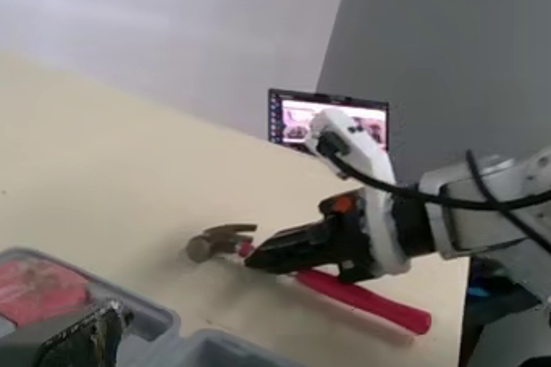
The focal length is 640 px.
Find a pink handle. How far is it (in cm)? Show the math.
Pixel: (411, 317)
Edges: (297, 273), (430, 327)
Apparent size = √((430 − 297)² + (327 − 273)²) = 144 px
Actual size ≈ 9.9 cm
Distance = focal length × actual size ÷ apparent size = 640 × 9.9 ÷ 144 = 44.0 cm
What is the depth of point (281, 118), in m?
1.10
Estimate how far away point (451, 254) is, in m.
0.41
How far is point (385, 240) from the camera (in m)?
0.41
